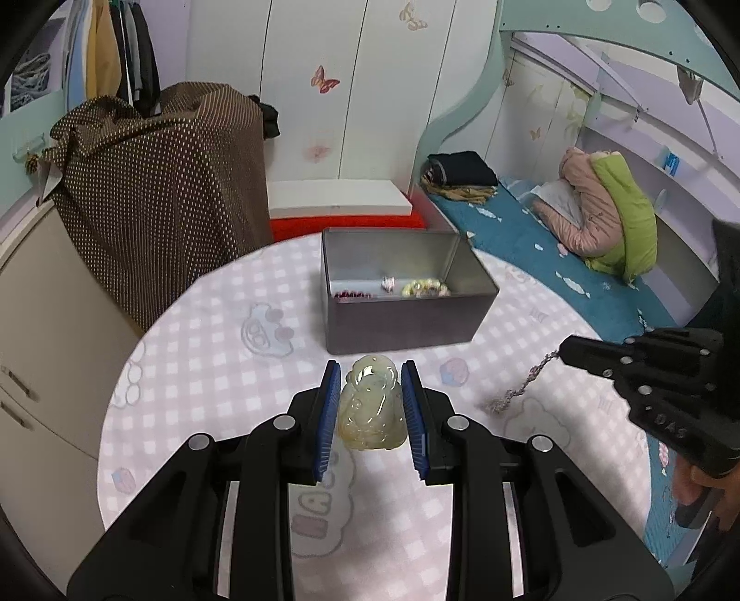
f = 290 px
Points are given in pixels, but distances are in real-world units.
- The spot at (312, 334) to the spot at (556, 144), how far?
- 1924 millimetres.
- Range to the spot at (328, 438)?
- 85 millimetres.
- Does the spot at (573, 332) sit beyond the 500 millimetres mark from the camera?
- No.
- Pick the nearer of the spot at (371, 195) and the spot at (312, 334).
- The spot at (312, 334).
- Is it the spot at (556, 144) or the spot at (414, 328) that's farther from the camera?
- The spot at (556, 144).
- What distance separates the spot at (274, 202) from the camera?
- 1058 millimetres.
